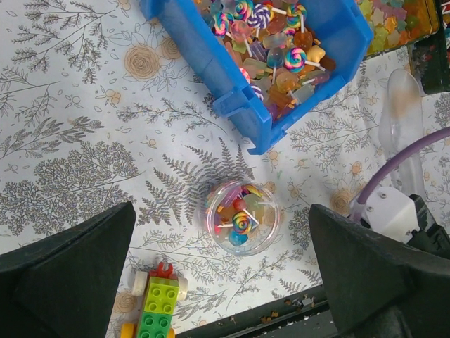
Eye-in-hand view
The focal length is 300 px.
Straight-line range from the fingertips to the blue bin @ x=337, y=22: 270mm.
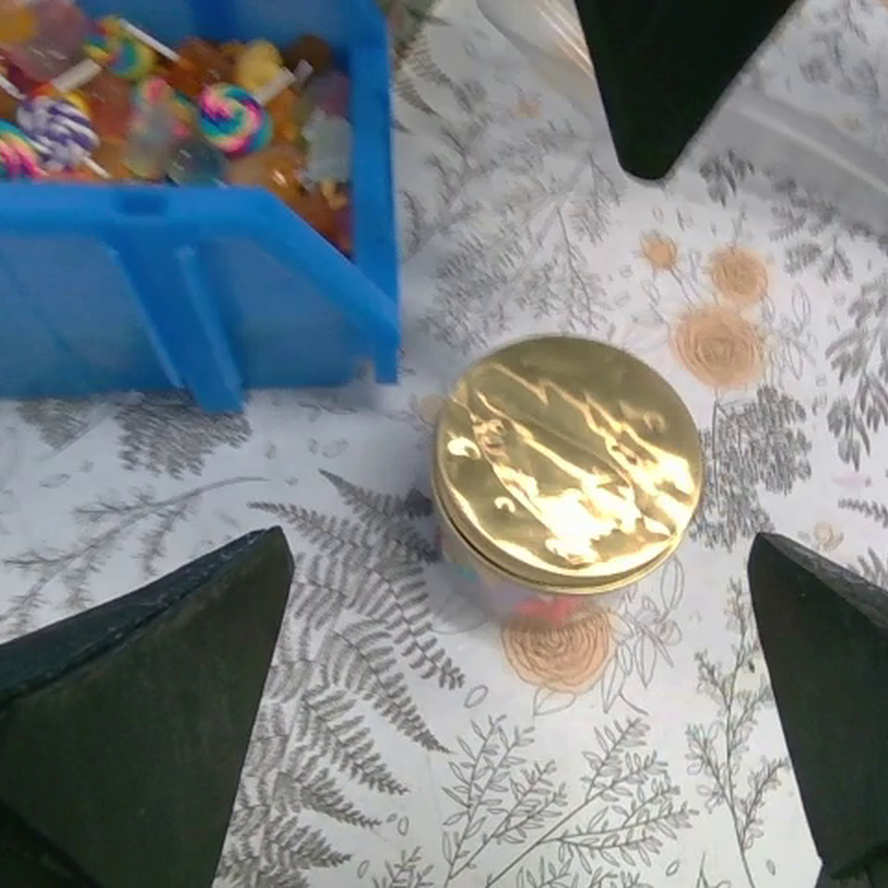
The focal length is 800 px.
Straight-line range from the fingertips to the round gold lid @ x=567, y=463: 93mm.
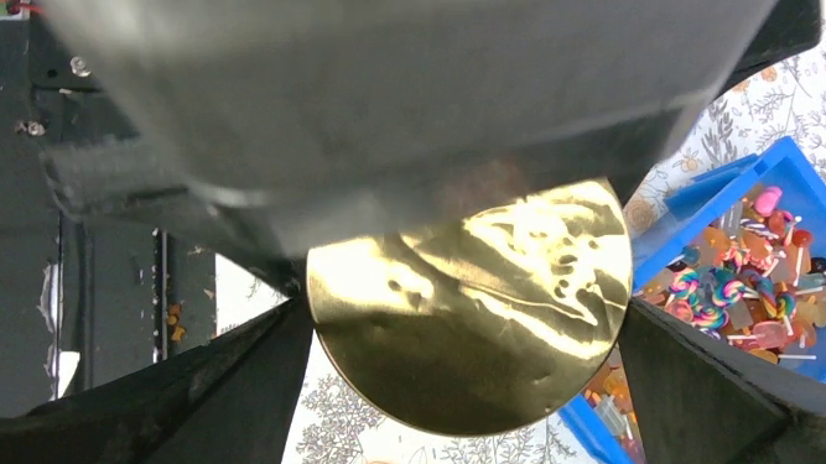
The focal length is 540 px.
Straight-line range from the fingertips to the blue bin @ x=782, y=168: 337mm.
